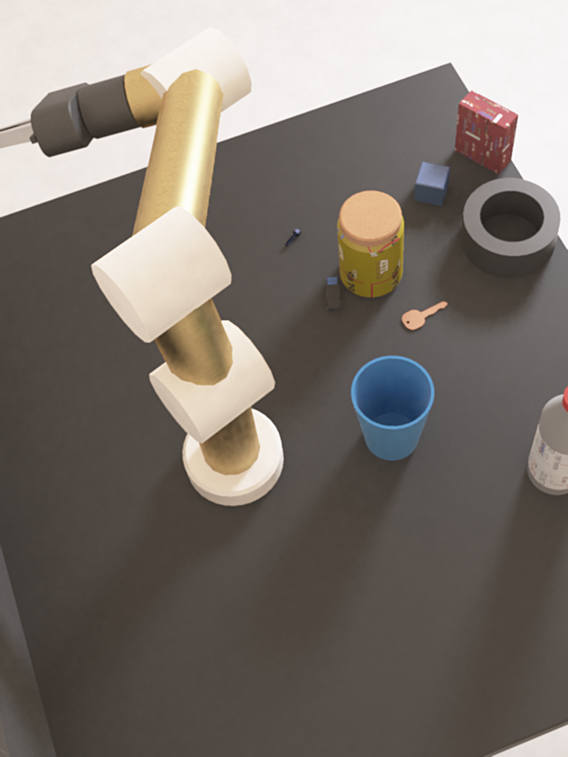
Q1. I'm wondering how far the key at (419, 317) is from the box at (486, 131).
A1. 25cm

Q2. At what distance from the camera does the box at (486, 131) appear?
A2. 137cm

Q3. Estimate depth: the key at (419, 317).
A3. 132cm

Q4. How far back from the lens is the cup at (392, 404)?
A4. 125cm

